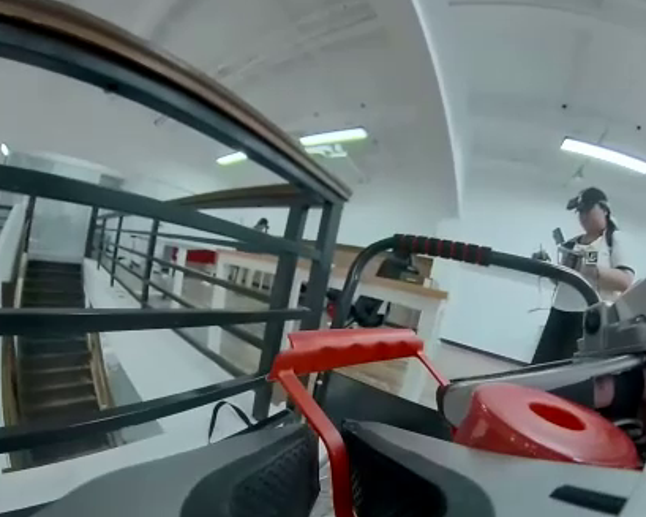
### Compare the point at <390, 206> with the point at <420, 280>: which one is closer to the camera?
the point at <420, 280>

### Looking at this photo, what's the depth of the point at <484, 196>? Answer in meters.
3.57 meters

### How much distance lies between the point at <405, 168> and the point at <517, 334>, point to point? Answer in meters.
3.45 meters

